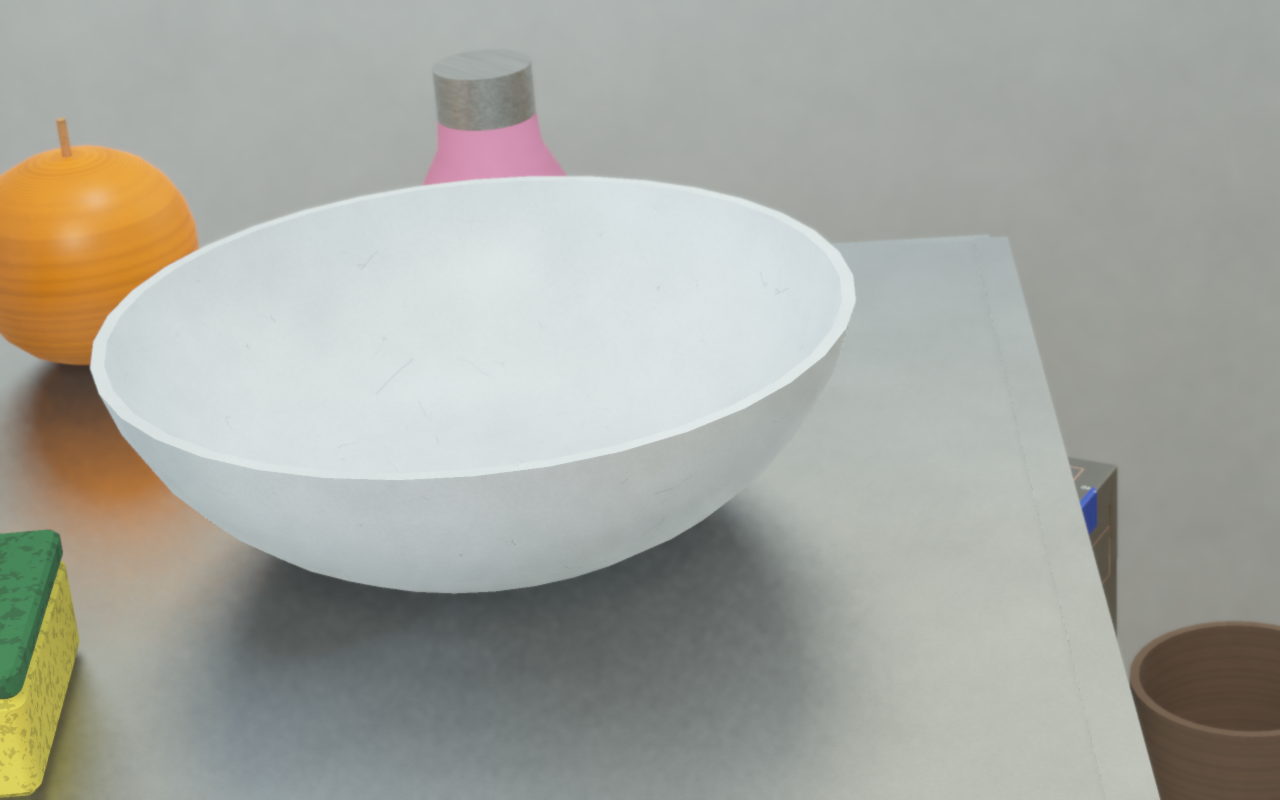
[request] Out of the spot at pixel column 1158, row 713 and the bowl at column 478, row 374, which one is the farther away?
[reply] the spot at pixel column 1158, row 713
[request] Out of the spot at pixel column 748, row 226 and the spot at pixel column 1208, row 146, which one is the farther away?
[reply] the spot at pixel column 1208, row 146
[request] Out of the spot at pixel column 871, row 407 and the spot at pixel column 1255, row 274, which one is the farther away?
[reply] the spot at pixel column 1255, row 274
[request] How far does the camera sit from the spot at pixel column 846, row 516?
[reply] 595 millimeters
